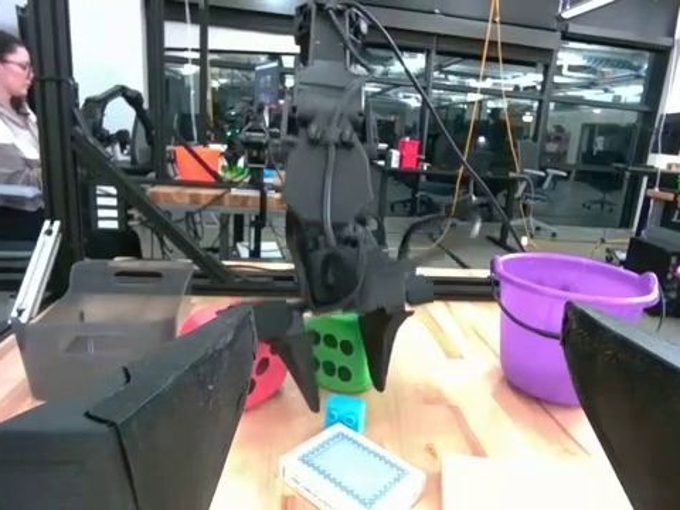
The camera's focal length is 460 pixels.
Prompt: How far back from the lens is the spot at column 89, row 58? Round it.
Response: 3.1 m

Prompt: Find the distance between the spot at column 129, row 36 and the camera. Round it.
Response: 3.1 m

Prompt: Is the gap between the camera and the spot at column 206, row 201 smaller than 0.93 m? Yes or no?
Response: no

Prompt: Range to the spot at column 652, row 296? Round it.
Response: 0.4 m

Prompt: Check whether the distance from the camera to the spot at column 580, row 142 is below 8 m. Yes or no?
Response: yes

